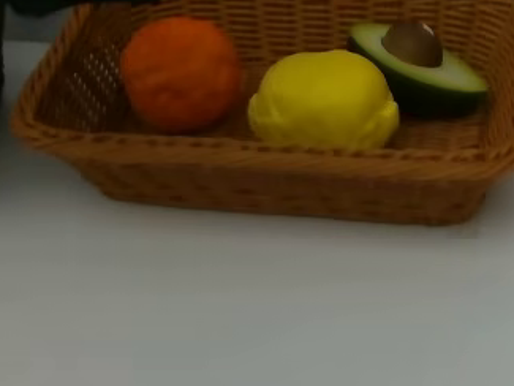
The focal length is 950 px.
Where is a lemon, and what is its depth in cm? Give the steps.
Position in the image: (321, 100)
Endpoints: (252, 97), (394, 102)
Span in pixels = sqrt((394 - 252)**2 + (102 - 97)**2) = 142 px
Actual span ~ 8.2 cm
Depth = focal length * actual span / span in pixels = 950 * 8.2 / 142 = 54.9 cm
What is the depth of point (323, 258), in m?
0.54
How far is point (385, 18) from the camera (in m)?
0.63
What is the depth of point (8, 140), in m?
0.64
